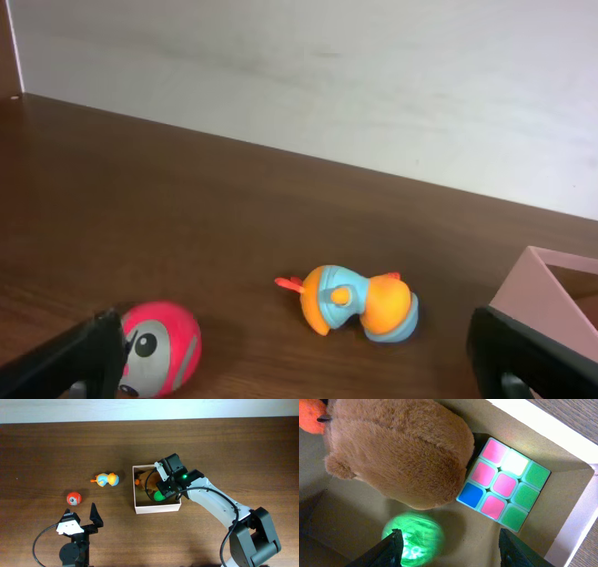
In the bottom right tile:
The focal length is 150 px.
**Question:** The gripper needs to line up with the brown plush toy at <402, 451>; what side-to-side move does that take? A rough figure will do.
**Answer:** Measured sideways from the fingers, the position of the brown plush toy at <402, 451> is 2 centimeters to the left.

**Question:** how far forward along the tool axis is the coloured puzzle cube at <504, 478> relative to the finger tips
A rough figure will do.
**Answer:** Measured along the approach axis, the fingertips are short of the coloured puzzle cube at <504, 478> by 3 centimeters.

**Question:** whats the distance to the green ball at <413, 541> from the gripper fingers
A rough figure will do.
**Answer:** The green ball at <413, 541> sits 7 centimeters from the gripper's fingertips.

**Question:** Tell me which way, left or right, the TCP should go for the coloured puzzle cube at <504, 478>.
**Answer:** From the hand's current position, the coloured puzzle cube at <504, 478> is to the right.

**Question:** you need to point at the brown plush toy at <402, 451> - up or down in your camera picture?
**Answer:** Per the wrist feed, pointing the jaws at the brown plush toy at <402, 451> needs a move up.

